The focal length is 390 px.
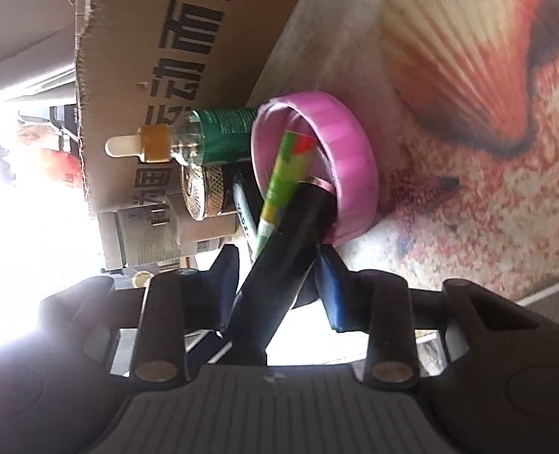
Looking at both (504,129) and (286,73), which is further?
(286,73)

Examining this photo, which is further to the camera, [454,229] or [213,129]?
[213,129]

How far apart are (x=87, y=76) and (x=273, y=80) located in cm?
10.9

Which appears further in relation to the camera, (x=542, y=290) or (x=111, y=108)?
(x=111, y=108)

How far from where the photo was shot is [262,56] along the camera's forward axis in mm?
223

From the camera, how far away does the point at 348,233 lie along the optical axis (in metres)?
0.170

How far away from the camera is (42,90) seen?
1.256 m

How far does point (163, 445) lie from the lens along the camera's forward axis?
0.047 meters

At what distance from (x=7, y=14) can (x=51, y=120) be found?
602mm

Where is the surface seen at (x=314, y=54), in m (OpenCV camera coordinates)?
(0.018, -0.086, 0.188)

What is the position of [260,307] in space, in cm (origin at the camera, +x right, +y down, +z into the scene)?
(-0.6, 2.8, 13.5)

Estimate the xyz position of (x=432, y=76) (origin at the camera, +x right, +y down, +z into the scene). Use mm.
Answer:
(55, -52, 130)

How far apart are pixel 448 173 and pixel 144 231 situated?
26.2 cm

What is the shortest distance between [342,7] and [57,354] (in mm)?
172

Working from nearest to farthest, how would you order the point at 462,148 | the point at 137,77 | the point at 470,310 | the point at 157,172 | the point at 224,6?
the point at 470,310 → the point at 462,148 → the point at 224,6 → the point at 137,77 → the point at 157,172

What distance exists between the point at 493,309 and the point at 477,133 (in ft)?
0.221

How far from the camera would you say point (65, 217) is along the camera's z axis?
2302 millimetres

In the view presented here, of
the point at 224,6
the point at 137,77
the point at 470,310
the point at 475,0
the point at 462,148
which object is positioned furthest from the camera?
the point at 137,77

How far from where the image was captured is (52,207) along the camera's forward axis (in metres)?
2.273

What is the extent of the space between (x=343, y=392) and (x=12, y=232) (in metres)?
2.634

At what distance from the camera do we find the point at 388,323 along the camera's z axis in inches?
2.99

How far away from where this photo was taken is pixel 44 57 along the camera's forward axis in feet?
3.715

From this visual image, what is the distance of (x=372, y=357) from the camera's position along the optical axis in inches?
2.65
